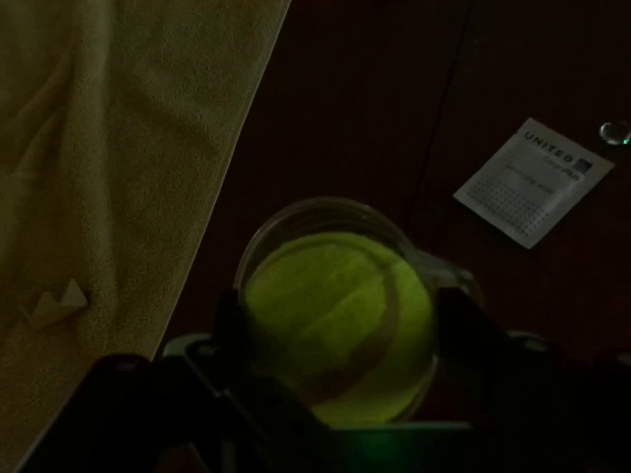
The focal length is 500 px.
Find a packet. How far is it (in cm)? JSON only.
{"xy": [535, 182], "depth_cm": 34.5}
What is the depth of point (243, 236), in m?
0.422
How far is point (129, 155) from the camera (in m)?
0.492
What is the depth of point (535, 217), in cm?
33.8
